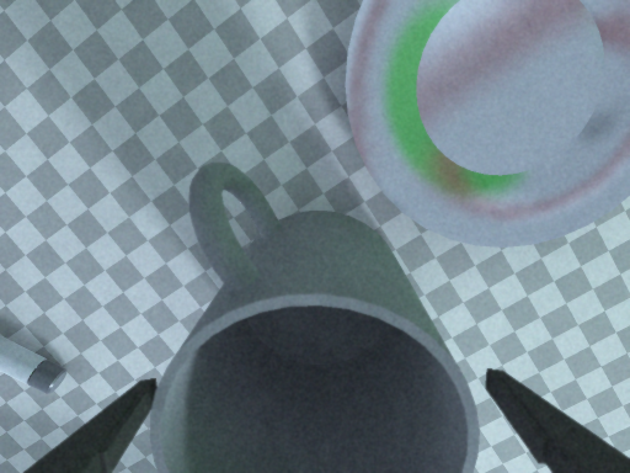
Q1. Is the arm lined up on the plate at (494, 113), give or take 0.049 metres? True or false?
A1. false

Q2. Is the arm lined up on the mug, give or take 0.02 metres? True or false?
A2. false

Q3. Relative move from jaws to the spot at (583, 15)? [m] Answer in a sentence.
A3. Relative to the gripper's fingertips, the spot at (583, 15) is positioned 0.115 metres right, 0.120 metres up and 0.089 metres forward.

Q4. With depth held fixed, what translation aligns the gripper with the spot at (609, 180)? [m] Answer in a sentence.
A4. Getting the TCP in line with the spot at (609, 180) takes 0.133 metres right and 0.049 metres up.

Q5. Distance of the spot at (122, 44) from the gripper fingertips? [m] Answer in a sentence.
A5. The distance from the fingertips to the spot at (122, 44) is 0.174 metres.

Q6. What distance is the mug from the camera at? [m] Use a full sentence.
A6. The distance from the camera to the mug comes out to 0.215 metres.

